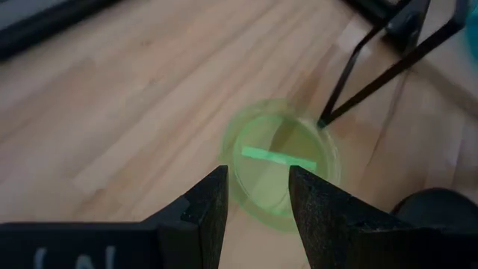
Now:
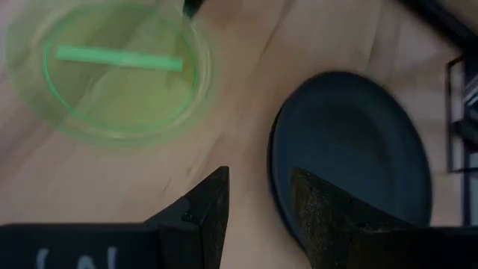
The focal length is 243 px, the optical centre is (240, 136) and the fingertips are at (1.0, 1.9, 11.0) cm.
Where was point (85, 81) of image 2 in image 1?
[257, 173]
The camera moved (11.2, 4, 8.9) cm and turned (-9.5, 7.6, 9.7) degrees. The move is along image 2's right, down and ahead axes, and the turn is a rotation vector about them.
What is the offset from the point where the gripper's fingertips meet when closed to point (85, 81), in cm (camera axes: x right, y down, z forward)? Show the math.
Same point in image 1: (257, 173)
Lens distortion: small
With the camera's turn undone = (257, 173) rotated by (9.5, -7.6, -9.7) degrees = (227, 132)
Parallax in x = 227 - 85 = 142 px
Pixels from centre = 227 - 240 = -13 px
Depth = (focal length · move right - pixels from centre · move ahead) / parallax = (243 · 11.2 - (-13) · 8.9) / 142 = (2721.6 - (-115.7)) / 142 = 2837.3 / 142 = 20.0 cm
Right of the camera ≈ -13.0 cm
Down from the camera ≈ -4.7 cm
From the fingertips = (right, down, depth) - fingertips = (-13.0, -4.7, 20.0) - (1.0, 1.9, 11.0) = (-14.0, -6.6, 9.0) cm
Between the fingers? no
